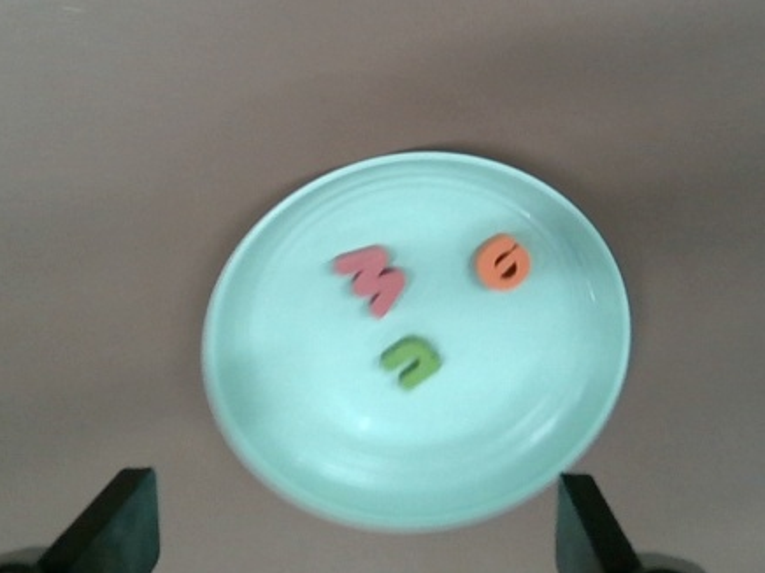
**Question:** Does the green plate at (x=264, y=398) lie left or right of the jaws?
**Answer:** Left.

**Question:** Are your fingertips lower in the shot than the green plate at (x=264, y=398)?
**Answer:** Yes.

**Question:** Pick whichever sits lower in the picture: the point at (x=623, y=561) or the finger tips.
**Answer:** The point at (x=623, y=561).

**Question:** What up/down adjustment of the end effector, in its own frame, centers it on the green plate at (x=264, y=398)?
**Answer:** Down: 38 millimeters.

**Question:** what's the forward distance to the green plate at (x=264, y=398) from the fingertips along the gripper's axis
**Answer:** 170 millimeters.

